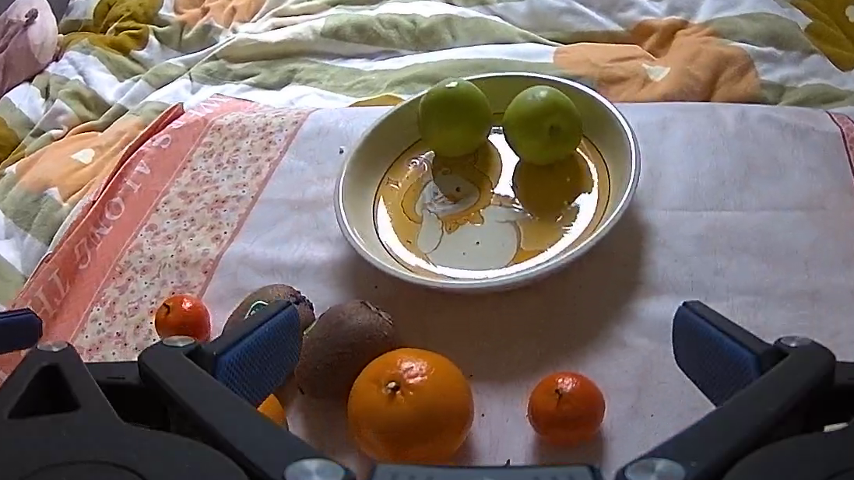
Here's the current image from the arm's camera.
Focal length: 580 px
Prompt: Hauling the fruit at [411, 401] over to the green apple at [541, 120], which side of the fruit at [411, 401] is the leading side, left or right?
Response: right

Prompt: If we keep only the pixel columns to the left of the green apple at [541, 120]'s center, is the fruit at [411, 401]'s center kept?
Response: yes

Prompt: For a time-of-flight sensor at the lens, would the fruit at [411, 401] or the green apple at [541, 120] return its echo earlier? Answer the green apple at [541, 120] or the fruit at [411, 401].
Response: the fruit

Prompt: Suppose the gripper picks items starting from the bottom of the frame and working up. Which of the green apple at [541, 120] or the fruit at [411, 401] does it pick second?
Response: the green apple

